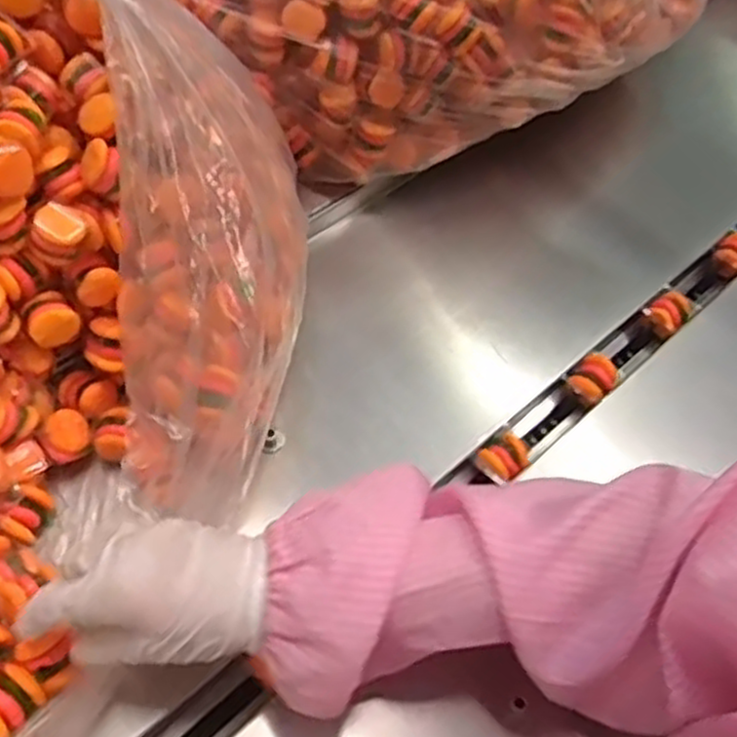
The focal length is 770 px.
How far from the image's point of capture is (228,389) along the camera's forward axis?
48.2 cm

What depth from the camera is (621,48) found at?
635mm

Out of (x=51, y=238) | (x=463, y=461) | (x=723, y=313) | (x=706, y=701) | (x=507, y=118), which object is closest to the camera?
(x=706, y=701)

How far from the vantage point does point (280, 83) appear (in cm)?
58.0

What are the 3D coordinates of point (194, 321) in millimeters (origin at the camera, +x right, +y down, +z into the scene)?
(-109, -30, 481)

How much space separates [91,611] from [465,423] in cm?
132.0

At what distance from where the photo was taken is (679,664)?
0.35 meters

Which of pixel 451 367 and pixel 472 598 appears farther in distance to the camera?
pixel 451 367

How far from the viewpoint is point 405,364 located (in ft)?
5.20

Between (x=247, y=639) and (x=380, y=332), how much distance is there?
1190 mm

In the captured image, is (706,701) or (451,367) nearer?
(706,701)

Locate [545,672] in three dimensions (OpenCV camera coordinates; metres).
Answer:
(0.088, 0.152, 0.384)

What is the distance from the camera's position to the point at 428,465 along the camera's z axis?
1658mm

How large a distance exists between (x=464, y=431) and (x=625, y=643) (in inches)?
50.81

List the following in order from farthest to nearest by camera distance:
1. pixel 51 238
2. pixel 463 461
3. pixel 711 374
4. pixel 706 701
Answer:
1. pixel 711 374
2. pixel 463 461
3. pixel 51 238
4. pixel 706 701

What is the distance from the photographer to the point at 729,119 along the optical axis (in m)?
1.38

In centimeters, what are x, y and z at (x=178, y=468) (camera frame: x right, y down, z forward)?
(-11.8, 6.2, 47.9)

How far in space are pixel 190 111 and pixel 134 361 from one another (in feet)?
0.52

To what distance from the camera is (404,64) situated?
56.8 cm

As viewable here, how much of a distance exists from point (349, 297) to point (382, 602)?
116.6 cm

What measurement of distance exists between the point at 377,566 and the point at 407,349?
1190 mm

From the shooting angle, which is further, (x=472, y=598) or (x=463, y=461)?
(x=463, y=461)

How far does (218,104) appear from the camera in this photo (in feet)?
1.61
